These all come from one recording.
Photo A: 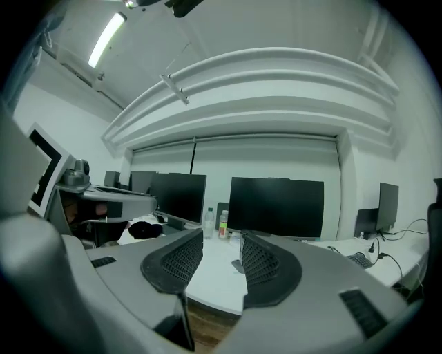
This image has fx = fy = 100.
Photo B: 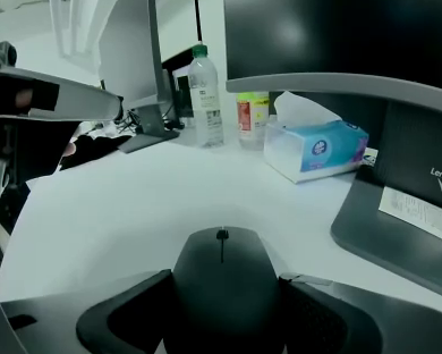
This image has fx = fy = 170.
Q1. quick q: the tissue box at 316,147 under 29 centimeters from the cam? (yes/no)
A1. yes

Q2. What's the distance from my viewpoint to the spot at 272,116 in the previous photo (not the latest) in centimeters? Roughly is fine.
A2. 87 centimeters

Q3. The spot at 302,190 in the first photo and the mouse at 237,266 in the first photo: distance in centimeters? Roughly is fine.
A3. 49 centimeters

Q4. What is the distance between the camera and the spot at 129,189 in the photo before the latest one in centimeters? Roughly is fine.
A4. 108 centimeters

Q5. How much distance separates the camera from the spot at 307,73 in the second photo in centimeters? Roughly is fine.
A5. 13 centimeters

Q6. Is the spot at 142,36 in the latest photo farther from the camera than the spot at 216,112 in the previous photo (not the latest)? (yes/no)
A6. no

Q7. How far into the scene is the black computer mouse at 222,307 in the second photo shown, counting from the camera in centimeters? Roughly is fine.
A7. 7 centimeters

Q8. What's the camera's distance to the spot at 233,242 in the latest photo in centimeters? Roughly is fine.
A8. 11 centimeters

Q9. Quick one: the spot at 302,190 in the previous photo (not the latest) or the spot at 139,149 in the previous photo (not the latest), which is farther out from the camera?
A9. the spot at 139,149 in the previous photo (not the latest)

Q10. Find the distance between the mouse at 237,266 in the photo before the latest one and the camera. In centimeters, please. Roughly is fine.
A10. 38 centimeters

